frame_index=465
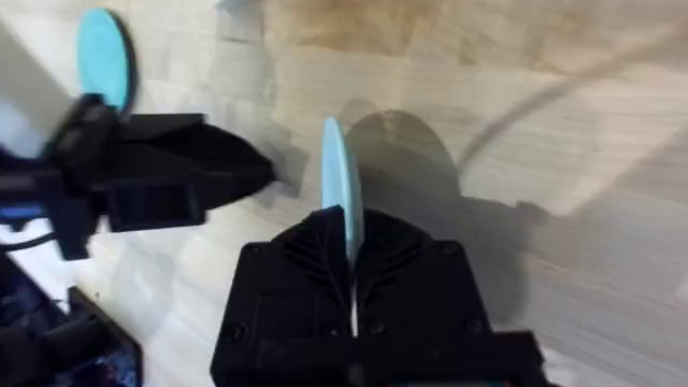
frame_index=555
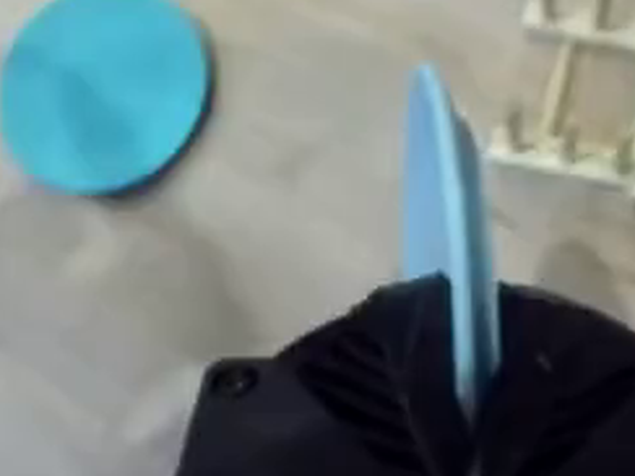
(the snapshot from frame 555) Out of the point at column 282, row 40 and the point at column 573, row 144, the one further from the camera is the point at column 282, row 40.
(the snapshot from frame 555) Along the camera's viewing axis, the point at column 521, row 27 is 0.473m out.
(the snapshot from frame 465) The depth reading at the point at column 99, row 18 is 0.408m.
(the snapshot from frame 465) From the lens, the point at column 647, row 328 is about 0.181m away.
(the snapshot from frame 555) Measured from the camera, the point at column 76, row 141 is 0.517m away.
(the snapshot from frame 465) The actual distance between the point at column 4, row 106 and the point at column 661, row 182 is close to 0.303m.
